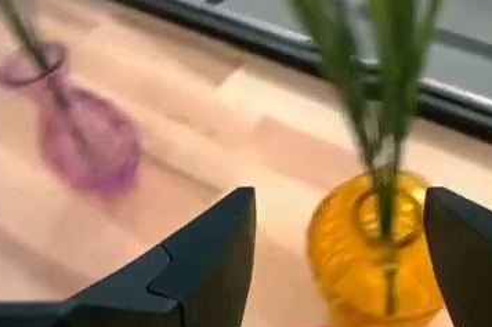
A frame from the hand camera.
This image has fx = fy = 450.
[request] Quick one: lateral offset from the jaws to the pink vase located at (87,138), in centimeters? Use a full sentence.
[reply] The lateral offset of the pink vase located at (87,138) from the gripper fingertips is 15.0 centimeters left.
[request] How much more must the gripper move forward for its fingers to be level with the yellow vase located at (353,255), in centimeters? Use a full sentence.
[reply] Depth-wise, along the approach, the yellow vase located at (353,255) lies in front of the fingers by 6.1 centimeters.
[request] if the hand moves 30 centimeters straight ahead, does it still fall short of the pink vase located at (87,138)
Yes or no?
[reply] no
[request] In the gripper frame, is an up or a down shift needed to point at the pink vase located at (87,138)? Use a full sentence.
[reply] For pointing at the pink vase located at (87,138), the required vertical shift in the tool frame is down.
